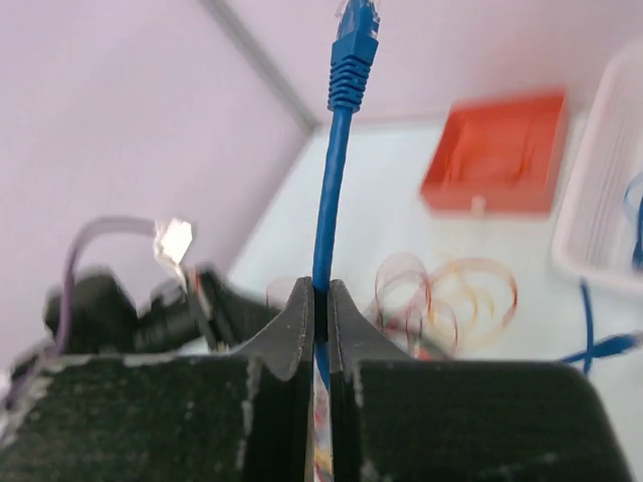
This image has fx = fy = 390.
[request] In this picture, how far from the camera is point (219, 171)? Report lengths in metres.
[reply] Somewhere near 0.896 m.
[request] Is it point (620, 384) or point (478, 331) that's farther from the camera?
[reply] Point (478, 331) is more distant.
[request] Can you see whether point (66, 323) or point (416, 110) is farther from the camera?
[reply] I think point (416, 110).
